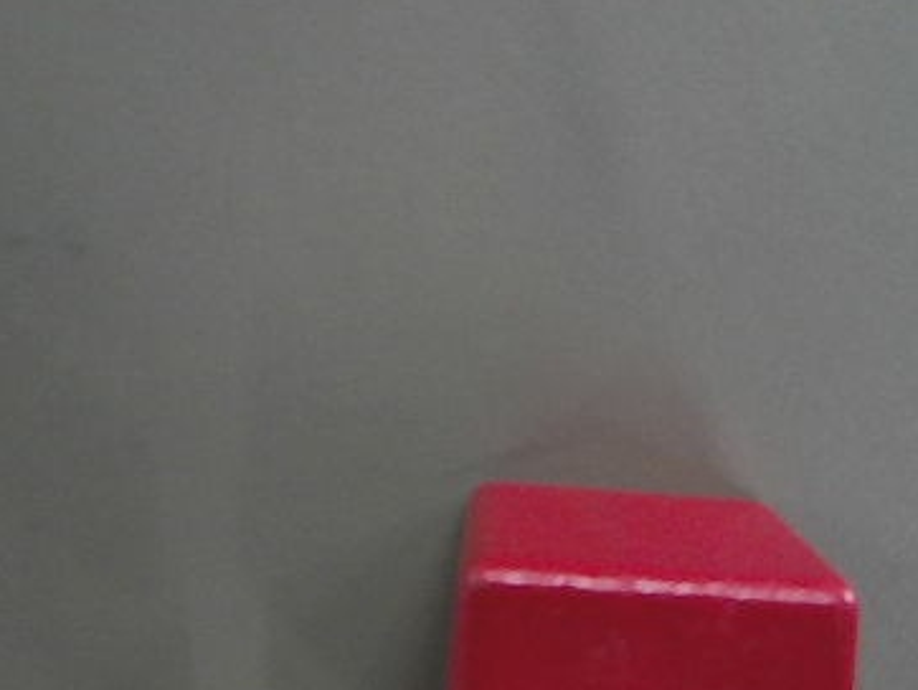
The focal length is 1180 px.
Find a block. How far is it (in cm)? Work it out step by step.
Position in the image: (655, 650)
Opposite edges: (454, 640), (854, 662)
Apparent size = √((854 − 454)² + (662 − 640)²) = 401 px
True size ≈ 4.9 cm
Depth = focal length × true size ÷ apparent size = 1180 × 4.9 ÷ 401 = 14.4 cm
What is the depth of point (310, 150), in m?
0.190
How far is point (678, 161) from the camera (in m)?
0.196
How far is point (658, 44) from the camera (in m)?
0.196
